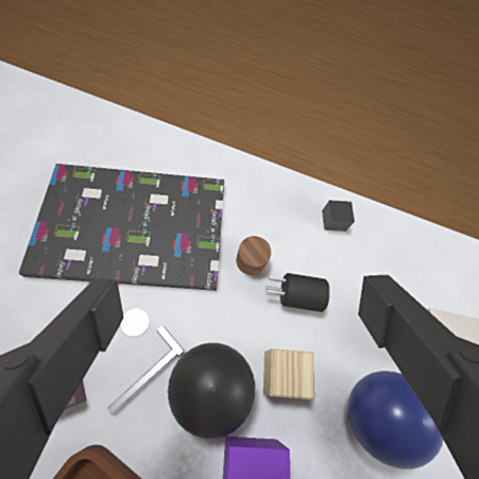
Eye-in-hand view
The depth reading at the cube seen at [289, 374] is 24.6 cm.
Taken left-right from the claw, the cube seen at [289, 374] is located 4.1 cm right.
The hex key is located 18.5 cm from the end effector's fingertips.
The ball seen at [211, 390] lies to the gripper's left.
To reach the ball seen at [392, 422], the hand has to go right.
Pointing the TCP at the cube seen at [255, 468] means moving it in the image down.
